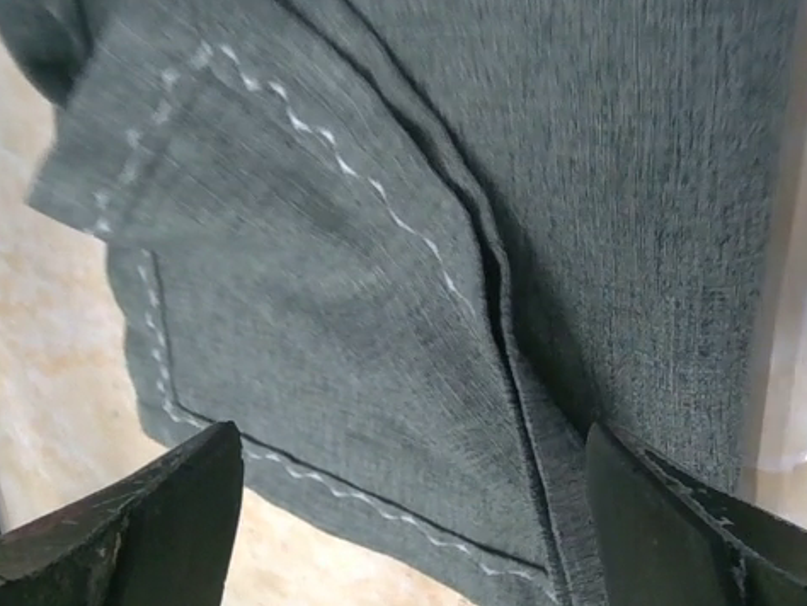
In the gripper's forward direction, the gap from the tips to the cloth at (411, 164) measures 0.080 meters.
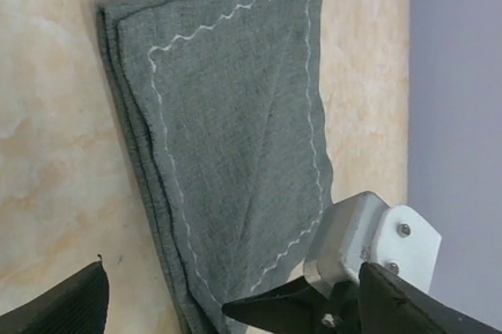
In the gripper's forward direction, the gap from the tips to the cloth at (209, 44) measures 0.210 meters.
